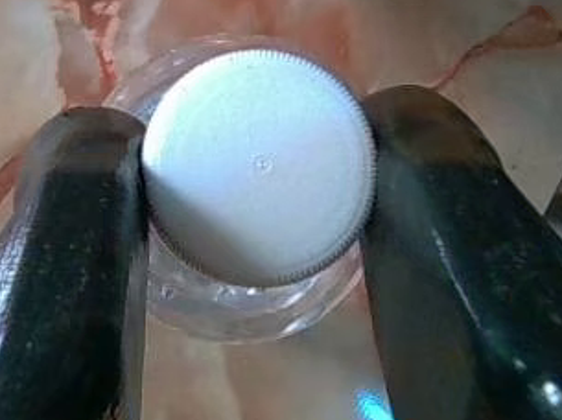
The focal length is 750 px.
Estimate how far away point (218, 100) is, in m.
0.088
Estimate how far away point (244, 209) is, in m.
0.086
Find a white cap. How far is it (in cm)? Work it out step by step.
Pixel: (258, 153)
Edge pixels: (258, 50), (258, 286)
Size in pixels = 286 − 50 = 236 px
Real size ≈ 2.7 cm
Depth = focal length × real size / size in pixels = 750 × 2.7 / 236 = 8.6 cm
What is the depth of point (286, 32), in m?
0.227
